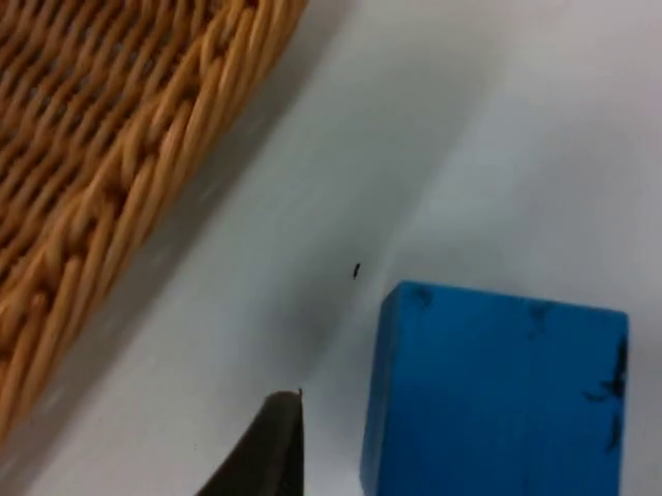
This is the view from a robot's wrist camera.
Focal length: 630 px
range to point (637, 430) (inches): 7.1
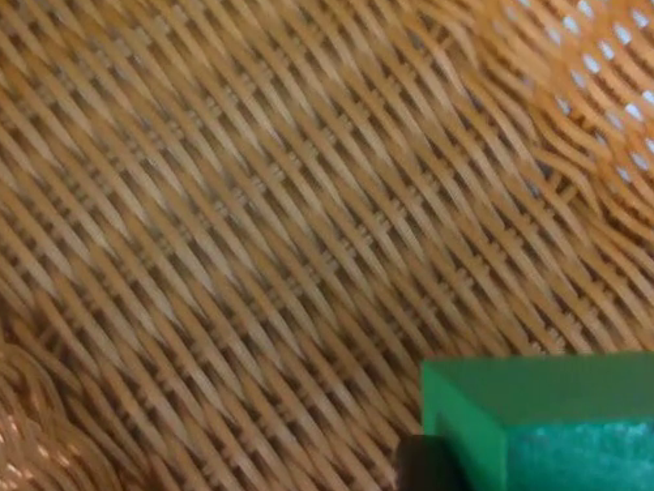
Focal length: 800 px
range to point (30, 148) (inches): 7.7
